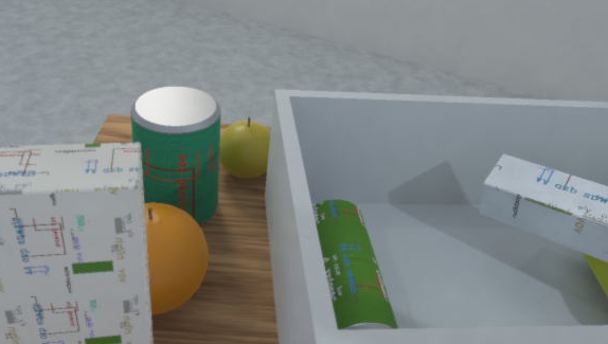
(1) how far the box near column 38, row 265 from the can near column 179, row 148
Reply in plain English.
Solution: My estimate is 18.7 centimeters.
(2) How far is point column 407, row 259 from point column 219, row 330? Reply in plain English.
Solution: Around 17.6 centimeters, point to point.
(3) How far is the box near column 38, row 265 from where the picture was taken? Reply in plain English.
Solution: Maybe 25.1 centimeters.
(4) Give the depth of the can near column 179, row 148 relative to the camera. Reply in plain English.
Solution: Depth: 42.6 centimeters.
(5) Is the separation between point column 407, row 259 and the camera under 20 centimeters?
Solution: Nope.
